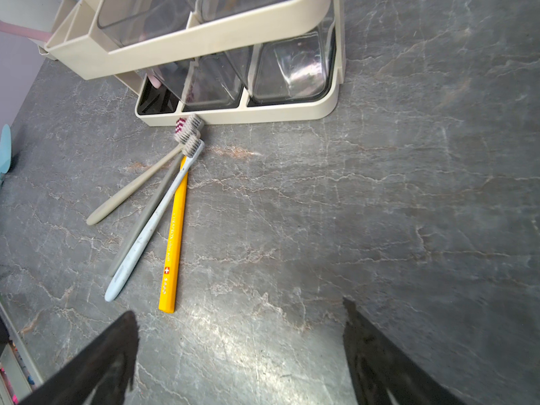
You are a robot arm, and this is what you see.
The yellow toothbrush located at 170,269 is on the left or the right of the end effector? left
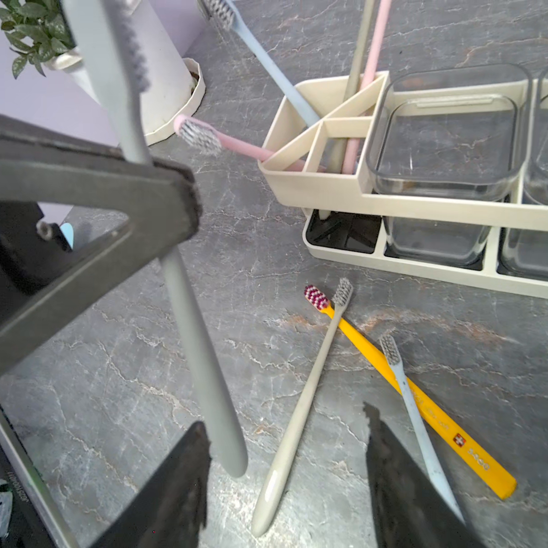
The yellow plastic toothbrush located at 482,463 is on the left or the right of the end effector? right
